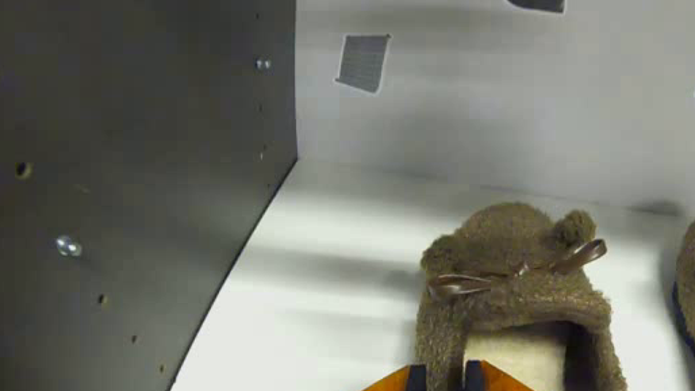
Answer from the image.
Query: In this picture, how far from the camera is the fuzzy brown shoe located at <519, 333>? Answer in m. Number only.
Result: 0.162
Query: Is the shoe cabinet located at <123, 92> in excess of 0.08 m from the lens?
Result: Yes.
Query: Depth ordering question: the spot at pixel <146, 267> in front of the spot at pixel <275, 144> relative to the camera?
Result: Yes.
